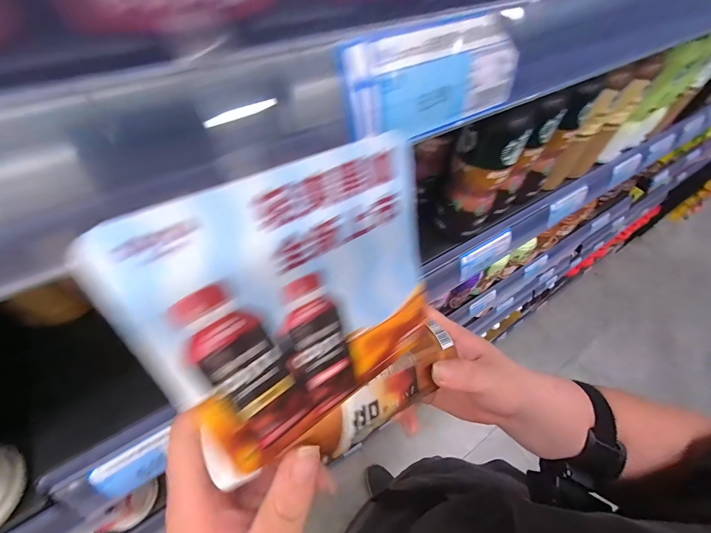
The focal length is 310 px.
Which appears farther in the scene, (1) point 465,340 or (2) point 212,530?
(1) point 465,340

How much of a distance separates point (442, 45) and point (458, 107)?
0.082 feet

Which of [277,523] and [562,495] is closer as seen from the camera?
[277,523]

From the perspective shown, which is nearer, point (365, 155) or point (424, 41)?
point (365, 155)

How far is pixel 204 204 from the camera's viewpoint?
0.07 meters

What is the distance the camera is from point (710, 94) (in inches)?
20.73

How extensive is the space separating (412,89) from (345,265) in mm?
72

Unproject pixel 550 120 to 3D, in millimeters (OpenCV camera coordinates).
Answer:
(169, -126, 267)

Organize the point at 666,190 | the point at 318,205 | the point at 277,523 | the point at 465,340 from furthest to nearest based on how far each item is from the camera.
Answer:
the point at 666,190, the point at 465,340, the point at 277,523, the point at 318,205

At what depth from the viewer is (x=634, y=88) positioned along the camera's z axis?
316mm

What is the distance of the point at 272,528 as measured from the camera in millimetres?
145

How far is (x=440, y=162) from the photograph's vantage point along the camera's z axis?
0.30m

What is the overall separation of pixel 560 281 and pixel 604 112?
1322 mm

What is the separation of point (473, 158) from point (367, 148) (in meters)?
0.22

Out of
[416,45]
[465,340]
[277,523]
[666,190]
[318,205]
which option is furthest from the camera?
[666,190]

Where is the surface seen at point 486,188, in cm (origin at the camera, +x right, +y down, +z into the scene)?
(11.9, -7.1, 28.2)

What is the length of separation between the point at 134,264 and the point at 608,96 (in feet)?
1.34

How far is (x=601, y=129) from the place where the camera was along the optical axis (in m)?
0.35

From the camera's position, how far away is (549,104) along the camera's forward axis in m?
0.26

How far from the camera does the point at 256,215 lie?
73mm

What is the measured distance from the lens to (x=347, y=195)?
0.279 ft

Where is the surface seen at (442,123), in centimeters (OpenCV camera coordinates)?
(3.6, -6.0, 12.8)

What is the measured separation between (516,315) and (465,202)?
1298 millimetres
